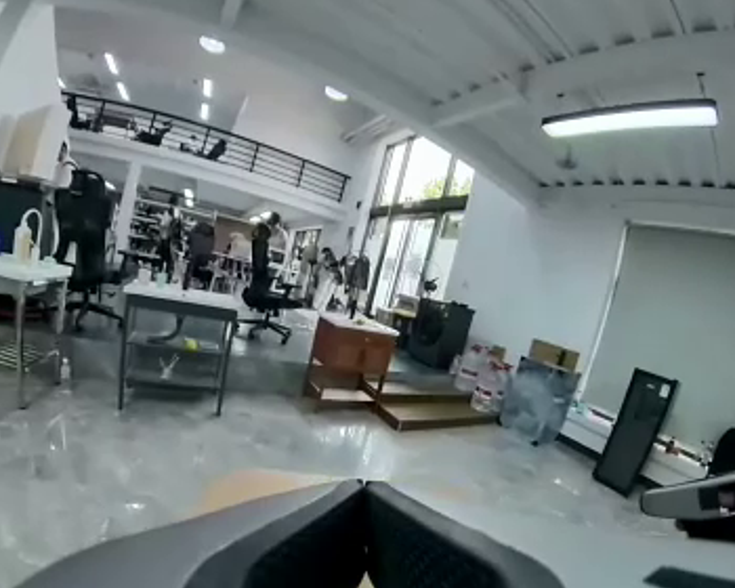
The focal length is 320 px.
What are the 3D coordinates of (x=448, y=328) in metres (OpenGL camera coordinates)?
(1.023, -0.430, -3.917)

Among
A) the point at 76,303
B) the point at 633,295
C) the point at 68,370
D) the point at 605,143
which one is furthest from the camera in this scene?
the point at 633,295

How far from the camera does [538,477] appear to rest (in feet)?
6.88

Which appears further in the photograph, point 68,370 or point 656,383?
point 656,383

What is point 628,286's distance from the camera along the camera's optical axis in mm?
2940

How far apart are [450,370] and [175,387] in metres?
3.13

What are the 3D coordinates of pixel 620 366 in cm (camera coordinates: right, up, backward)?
(274.2, -72.4, -284.8)

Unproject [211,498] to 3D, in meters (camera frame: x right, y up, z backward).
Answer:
(-0.426, -0.548, -0.700)

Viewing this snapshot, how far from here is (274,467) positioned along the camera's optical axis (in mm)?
1568

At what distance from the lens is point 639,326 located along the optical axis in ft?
9.11

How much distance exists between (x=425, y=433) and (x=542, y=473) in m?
1.06

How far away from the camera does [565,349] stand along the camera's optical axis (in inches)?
125.85

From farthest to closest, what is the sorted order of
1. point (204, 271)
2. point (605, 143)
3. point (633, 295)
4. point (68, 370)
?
point (204, 271)
point (633, 295)
point (605, 143)
point (68, 370)

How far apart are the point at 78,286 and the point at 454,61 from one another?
126.44 inches

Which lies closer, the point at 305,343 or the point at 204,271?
the point at 305,343

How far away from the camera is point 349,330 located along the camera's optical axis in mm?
2449

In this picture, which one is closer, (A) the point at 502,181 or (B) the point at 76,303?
(B) the point at 76,303

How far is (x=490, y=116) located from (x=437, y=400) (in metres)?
2.82

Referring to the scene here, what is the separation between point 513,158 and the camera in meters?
3.40

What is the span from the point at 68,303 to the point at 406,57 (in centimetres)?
326.8

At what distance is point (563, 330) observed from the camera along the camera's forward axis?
3362 millimetres

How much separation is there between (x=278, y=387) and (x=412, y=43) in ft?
9.50

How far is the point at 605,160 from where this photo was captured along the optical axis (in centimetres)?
267.3
